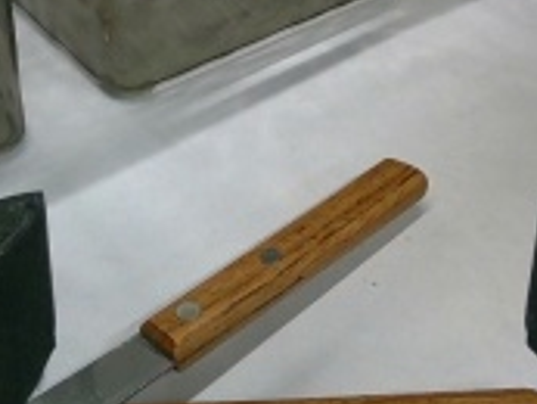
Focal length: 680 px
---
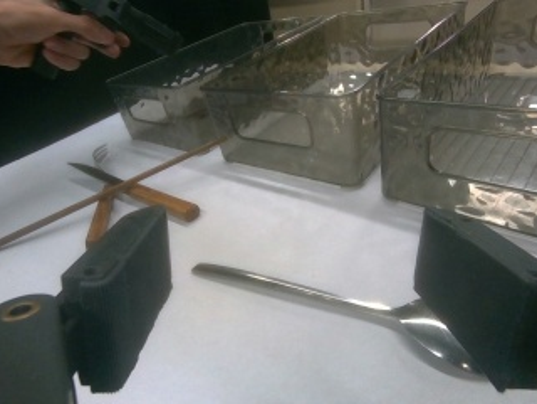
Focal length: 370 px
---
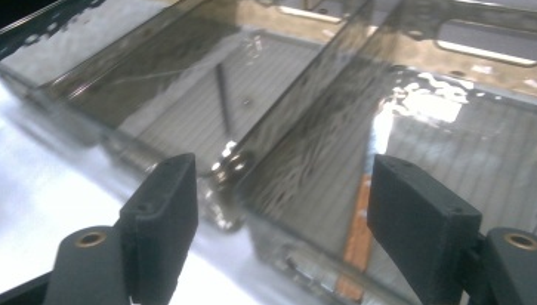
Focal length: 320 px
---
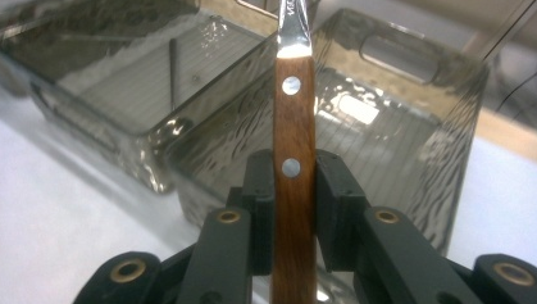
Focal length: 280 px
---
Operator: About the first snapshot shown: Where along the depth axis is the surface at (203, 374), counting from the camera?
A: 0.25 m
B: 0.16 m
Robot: B
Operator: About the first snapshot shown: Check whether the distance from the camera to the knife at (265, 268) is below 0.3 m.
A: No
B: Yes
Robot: B
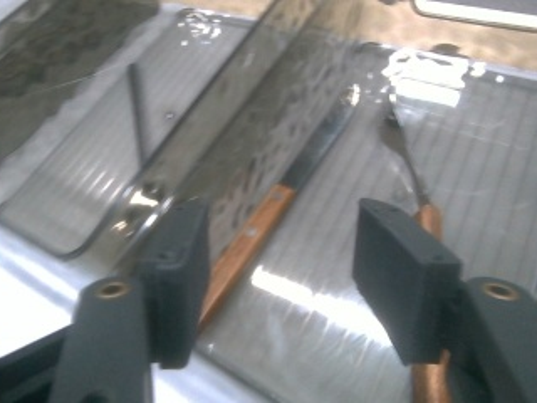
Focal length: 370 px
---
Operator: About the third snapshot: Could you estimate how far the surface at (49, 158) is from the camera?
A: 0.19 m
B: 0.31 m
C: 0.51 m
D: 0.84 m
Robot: B
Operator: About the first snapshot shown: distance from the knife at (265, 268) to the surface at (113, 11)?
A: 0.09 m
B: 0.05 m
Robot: A
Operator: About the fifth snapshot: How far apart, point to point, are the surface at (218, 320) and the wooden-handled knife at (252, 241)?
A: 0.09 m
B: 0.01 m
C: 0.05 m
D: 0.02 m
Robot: C
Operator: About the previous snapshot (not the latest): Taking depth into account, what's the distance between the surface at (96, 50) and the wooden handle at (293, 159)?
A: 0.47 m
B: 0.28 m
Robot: B
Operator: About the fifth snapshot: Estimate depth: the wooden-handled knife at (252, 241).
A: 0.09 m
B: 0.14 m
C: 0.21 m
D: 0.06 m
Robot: C
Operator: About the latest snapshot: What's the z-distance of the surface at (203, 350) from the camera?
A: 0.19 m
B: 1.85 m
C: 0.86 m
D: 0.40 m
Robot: A
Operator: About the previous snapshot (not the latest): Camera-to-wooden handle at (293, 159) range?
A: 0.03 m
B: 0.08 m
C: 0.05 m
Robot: B
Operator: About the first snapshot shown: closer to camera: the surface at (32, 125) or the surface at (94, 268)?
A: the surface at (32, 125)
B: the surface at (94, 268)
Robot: B
